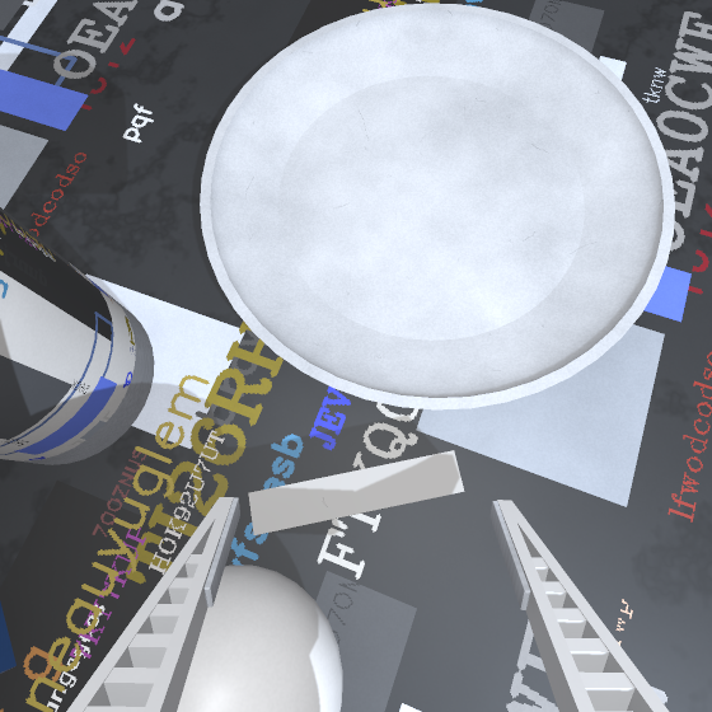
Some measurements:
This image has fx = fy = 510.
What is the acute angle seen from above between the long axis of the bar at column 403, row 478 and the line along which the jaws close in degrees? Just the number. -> 12
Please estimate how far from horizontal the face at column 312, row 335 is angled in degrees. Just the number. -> 22
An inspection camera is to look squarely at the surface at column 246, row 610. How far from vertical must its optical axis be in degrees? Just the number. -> 50
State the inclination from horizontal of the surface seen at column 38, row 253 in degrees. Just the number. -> 89
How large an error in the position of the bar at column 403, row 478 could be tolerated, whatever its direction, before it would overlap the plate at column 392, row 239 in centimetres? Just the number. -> 1.4
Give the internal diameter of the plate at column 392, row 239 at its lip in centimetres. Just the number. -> 16.5
